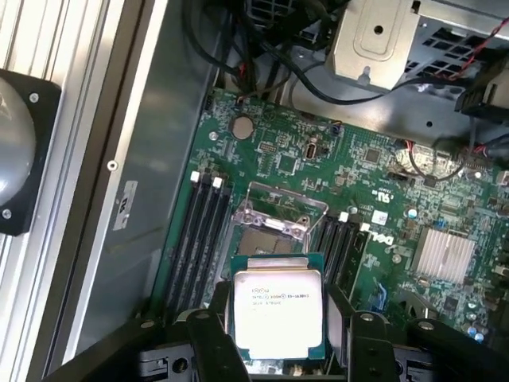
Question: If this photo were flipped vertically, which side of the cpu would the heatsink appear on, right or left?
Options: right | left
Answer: right

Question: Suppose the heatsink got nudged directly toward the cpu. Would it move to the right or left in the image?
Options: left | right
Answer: left

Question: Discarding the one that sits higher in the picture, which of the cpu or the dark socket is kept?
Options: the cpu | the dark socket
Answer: the cpu

